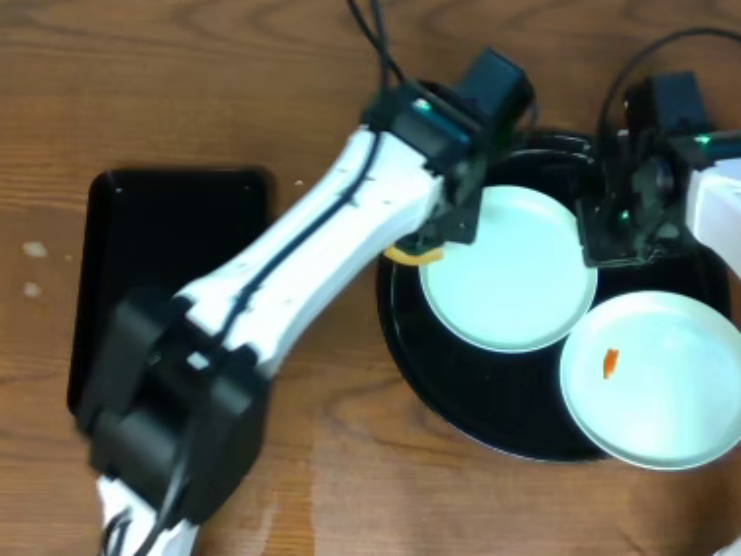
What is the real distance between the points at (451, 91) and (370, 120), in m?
0.097
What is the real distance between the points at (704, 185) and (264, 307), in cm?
32.6
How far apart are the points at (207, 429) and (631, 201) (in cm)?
46.9
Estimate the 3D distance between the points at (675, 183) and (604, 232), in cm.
16.7
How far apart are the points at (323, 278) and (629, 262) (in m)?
0.414
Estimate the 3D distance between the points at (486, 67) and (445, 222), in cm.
15.6
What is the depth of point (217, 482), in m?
0.491
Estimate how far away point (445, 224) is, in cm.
74.8
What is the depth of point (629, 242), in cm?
79.9
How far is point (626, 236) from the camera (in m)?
0.796
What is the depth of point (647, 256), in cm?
81.9
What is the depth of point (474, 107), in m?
0.631
